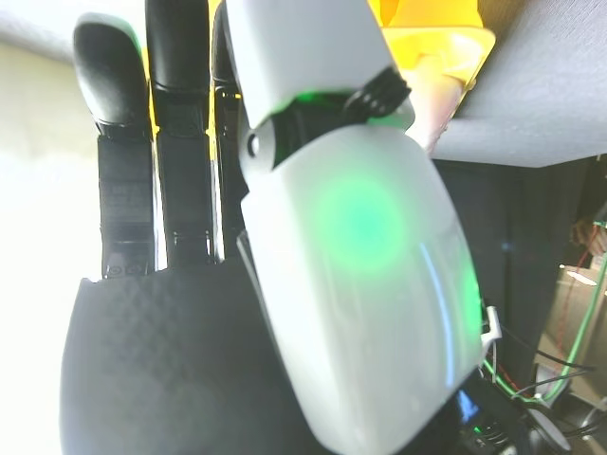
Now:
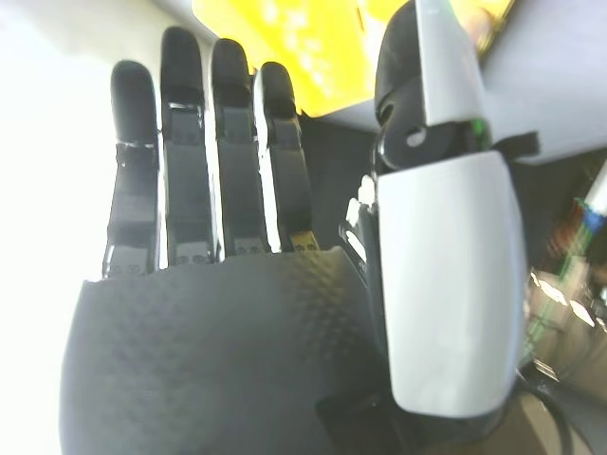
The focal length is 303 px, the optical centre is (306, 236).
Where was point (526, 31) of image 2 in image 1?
[507, 74]
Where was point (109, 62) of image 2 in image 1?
[78, 156]
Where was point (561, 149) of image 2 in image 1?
[569, 158]
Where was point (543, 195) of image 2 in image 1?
[557, 196]
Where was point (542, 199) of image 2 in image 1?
[556, 200]
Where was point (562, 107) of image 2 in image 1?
[562, 128]
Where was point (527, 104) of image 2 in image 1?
[523, 128]
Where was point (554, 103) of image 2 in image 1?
[552, 126]
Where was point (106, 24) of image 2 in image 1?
[70, 120]
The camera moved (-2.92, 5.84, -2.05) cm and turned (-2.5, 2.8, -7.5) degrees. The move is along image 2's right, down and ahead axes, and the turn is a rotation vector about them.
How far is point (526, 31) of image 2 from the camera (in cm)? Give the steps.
In image 1: (507, 74)
Lens distortion: too large to triangulate
Estimated depth ~ 22.8 cm
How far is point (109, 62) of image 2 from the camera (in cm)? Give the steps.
In image 1: (78, 156)
Lens distortion: too large to triangulate
Estimated depth ~ 30.9 cm
